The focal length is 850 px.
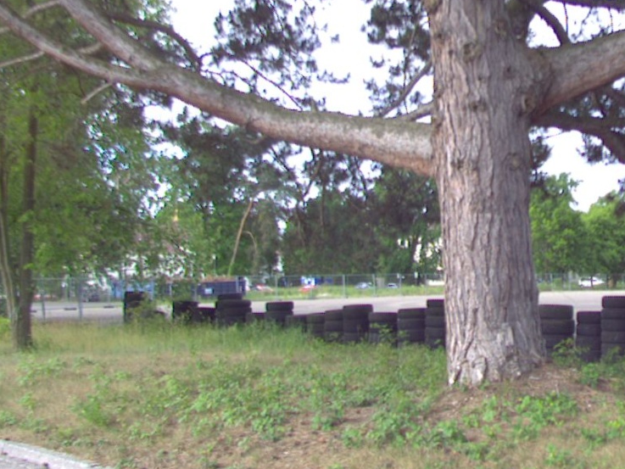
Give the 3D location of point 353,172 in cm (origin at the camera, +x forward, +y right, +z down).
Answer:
(1461, 73, -102)

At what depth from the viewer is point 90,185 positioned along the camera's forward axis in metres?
20.2

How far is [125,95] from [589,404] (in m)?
10.8

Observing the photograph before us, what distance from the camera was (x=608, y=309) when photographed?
1299cm

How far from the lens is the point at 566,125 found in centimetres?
862

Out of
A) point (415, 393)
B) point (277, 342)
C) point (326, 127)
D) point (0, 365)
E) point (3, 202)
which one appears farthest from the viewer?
point (3, 202)

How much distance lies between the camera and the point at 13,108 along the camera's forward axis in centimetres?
1595

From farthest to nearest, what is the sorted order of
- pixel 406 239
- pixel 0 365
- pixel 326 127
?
pixel 406 239, pixel 0 365, pixel 326 127

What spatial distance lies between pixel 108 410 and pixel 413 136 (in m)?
4.08

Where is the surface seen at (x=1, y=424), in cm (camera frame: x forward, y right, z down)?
(957, -318, 196)

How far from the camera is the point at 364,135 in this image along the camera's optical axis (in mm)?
9712

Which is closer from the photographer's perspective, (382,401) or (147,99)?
(382,401)

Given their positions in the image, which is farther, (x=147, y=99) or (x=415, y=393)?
(x=147, y=99)

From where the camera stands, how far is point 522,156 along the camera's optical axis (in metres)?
7.72

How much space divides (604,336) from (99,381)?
7.63m

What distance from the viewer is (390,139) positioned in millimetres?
9361

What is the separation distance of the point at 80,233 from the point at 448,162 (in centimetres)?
1153

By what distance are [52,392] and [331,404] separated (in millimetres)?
4334

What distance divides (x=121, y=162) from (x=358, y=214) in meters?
8.82

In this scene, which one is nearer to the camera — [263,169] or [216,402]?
[216,402]

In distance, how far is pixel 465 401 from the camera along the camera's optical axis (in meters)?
7.14

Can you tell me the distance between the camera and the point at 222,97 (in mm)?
10556

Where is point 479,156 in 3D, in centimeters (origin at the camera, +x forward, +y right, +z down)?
(758, 152, -69)
